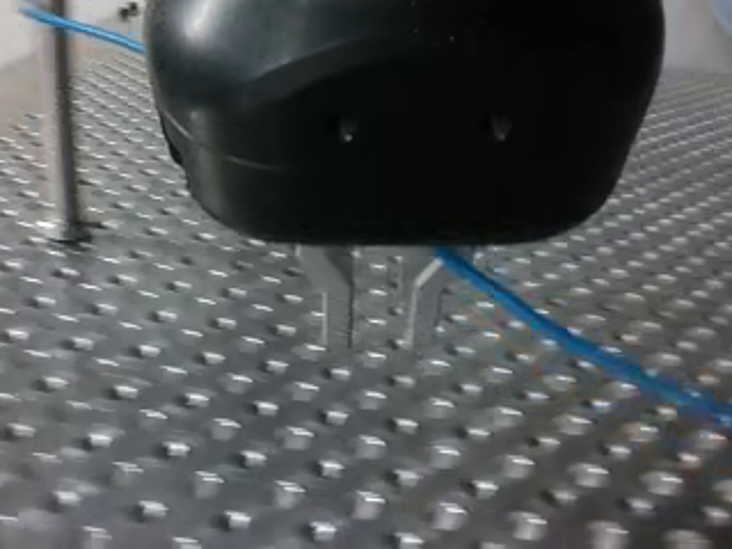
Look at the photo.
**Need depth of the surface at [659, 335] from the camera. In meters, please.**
The camera is 0.257 meters from the surface at [659, 335].

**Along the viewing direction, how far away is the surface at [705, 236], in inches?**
Approximately 13.4 inches.

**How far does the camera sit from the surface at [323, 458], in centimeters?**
About 18.1 centimeters from the camera.

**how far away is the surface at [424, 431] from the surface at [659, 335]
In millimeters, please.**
It comes to 111 millimeters.

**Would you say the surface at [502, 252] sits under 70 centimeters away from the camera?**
yes

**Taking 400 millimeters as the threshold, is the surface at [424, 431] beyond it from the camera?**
no

